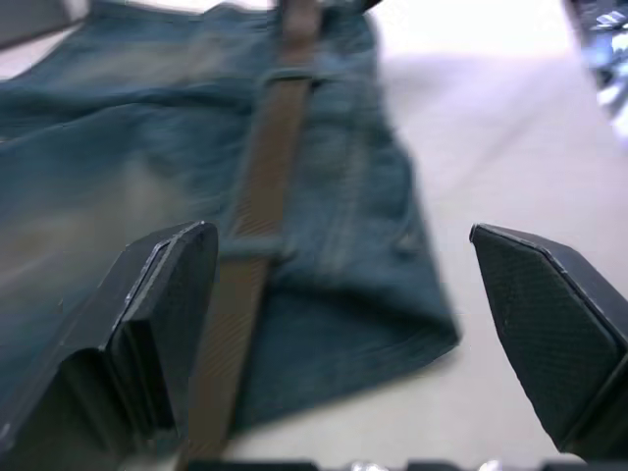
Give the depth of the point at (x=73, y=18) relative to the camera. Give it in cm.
46.3 centimeters.
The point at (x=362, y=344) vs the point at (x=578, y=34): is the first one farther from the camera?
No.
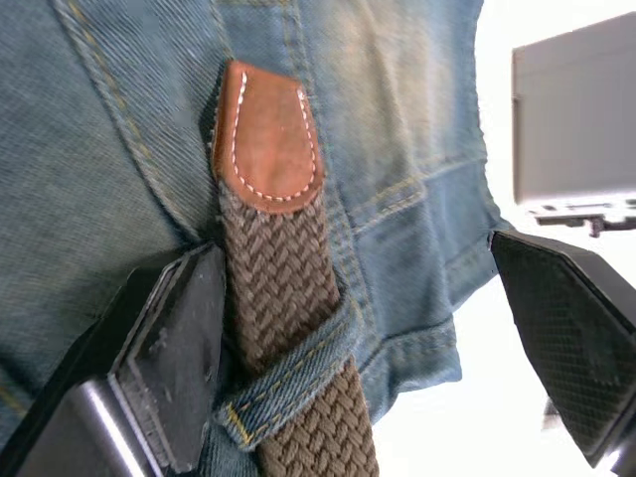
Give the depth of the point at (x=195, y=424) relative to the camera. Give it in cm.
7.0 centimeters.
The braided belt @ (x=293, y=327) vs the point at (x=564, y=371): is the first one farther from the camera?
Yes.
